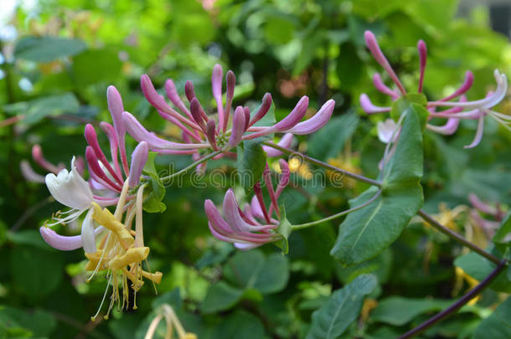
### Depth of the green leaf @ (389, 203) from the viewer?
0.294 m

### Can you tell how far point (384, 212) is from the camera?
0.291 m

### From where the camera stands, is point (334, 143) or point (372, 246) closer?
point (372, 246)

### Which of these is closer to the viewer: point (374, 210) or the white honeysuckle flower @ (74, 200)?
the white honeysuckle flower @ (74, 200)

